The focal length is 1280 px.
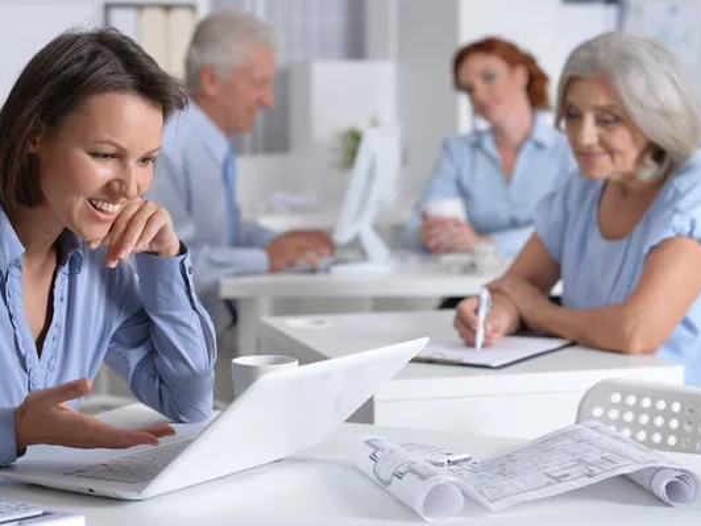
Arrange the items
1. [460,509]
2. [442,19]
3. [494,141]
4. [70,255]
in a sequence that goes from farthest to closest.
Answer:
[442,19], [494,141], [70,255], [460,509]

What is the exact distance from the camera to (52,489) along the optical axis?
5.13 feet

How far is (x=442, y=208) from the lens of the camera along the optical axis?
4.25 metres

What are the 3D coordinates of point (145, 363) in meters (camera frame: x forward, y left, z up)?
(2.07, 0.33, -0.16)

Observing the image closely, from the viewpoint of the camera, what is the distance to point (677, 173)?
2778mm

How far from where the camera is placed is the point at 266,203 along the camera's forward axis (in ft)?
20.5

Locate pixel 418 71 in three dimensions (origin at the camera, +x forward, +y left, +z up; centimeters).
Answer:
(681, -36, 101)

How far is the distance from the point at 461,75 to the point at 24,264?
306 centimetres

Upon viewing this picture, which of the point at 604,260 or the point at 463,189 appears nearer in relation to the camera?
the point at 604,260

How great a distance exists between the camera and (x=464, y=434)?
6.07ft

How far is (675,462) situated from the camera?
166 cm

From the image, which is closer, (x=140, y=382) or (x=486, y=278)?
(x=140, y=382)

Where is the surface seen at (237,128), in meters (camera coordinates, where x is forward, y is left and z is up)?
(4.26, 0.37, 0.45)

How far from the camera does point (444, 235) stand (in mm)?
4186

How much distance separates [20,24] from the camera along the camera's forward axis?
5.52 m

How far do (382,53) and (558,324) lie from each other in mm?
4446

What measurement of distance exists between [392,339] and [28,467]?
48.6 inches

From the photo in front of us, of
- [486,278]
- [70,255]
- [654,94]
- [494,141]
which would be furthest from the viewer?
[494,141]

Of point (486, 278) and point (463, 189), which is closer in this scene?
point (486, 278)

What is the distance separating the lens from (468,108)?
6496mm

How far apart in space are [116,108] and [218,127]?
8.01 ft

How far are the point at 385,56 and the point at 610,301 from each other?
170 inches

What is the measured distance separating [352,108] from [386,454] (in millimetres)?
5197
